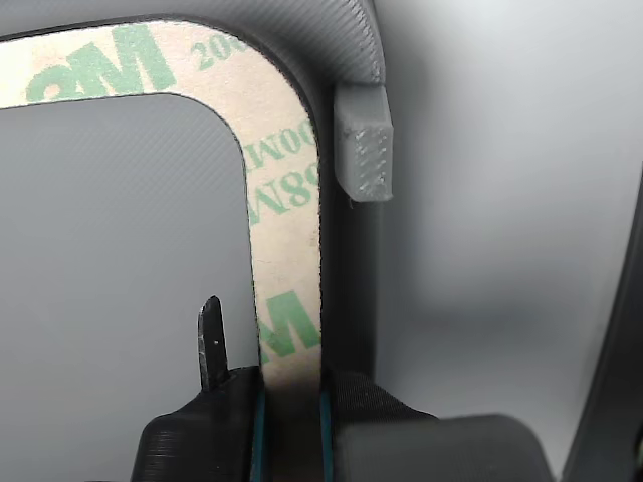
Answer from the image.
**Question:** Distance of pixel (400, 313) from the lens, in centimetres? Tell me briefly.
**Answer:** Estimated at 20.4 centimeters.

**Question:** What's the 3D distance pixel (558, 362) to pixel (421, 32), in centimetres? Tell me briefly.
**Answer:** About 11.6 centimeters.

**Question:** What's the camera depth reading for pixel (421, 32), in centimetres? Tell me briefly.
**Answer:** 16.1 centimeters.

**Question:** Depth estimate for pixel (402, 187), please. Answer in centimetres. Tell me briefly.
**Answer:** I'd estimate 18.3 centimeters.

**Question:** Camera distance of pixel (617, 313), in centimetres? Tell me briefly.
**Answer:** It's roughly 20.4 centimeters from the lens.

